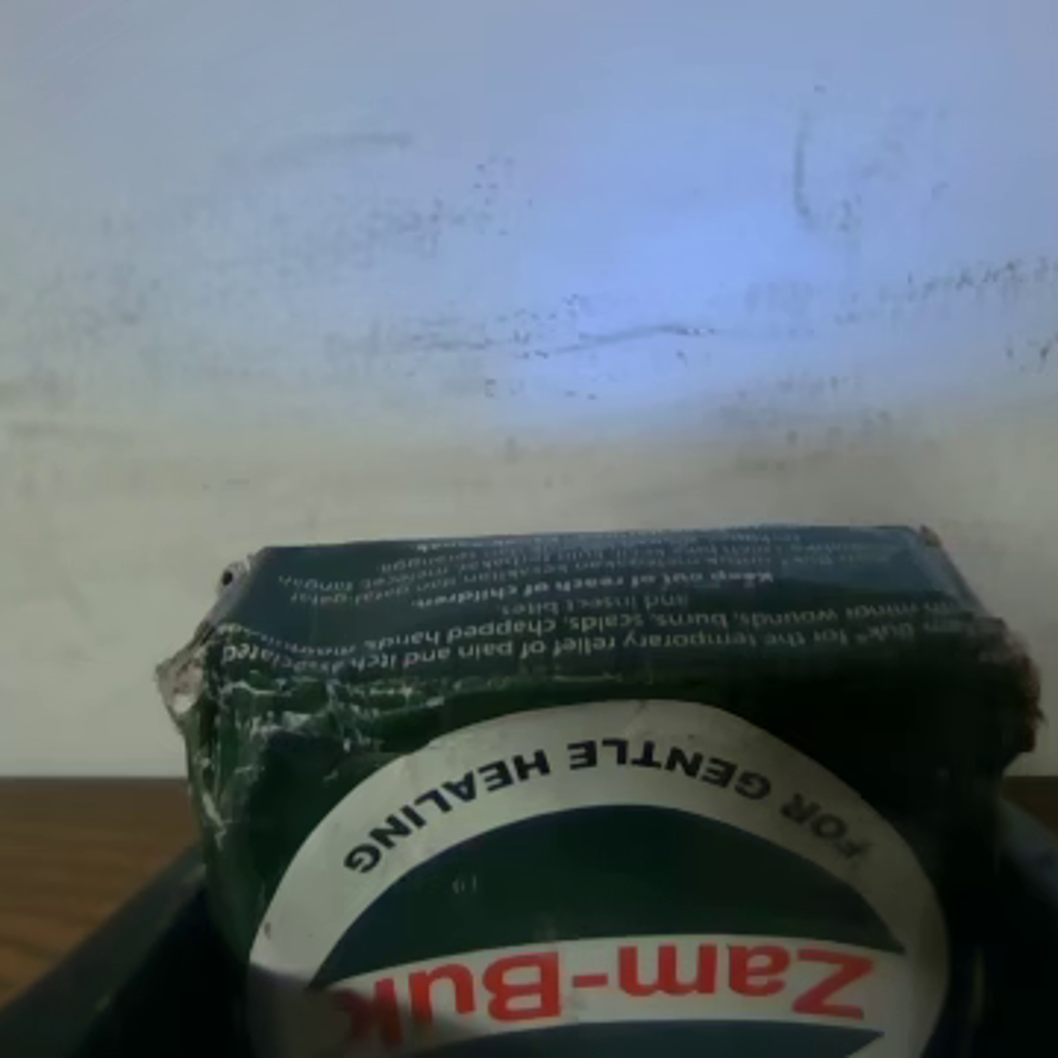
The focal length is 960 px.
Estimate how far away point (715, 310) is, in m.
0.17
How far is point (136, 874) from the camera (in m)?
0.27
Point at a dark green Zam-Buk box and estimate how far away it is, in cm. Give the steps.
Location: (595, 762)
Edges: (192, 790), (994, 790)
Size in pixels = 994 − 192 = 802 px
Real size ≈ 5.7 cm
Depth = focal length × real size / size in pixels = 960 × 5.7 / 802 = 6.8 cm
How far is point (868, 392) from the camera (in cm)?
17.3
